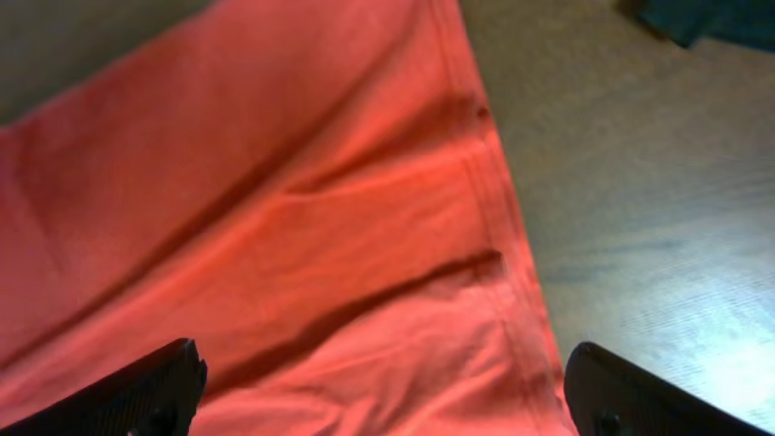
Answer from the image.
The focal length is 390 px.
What's the fingertip-to-target distance if the target is the hem @ [495, 207]?
About 15.2 cm
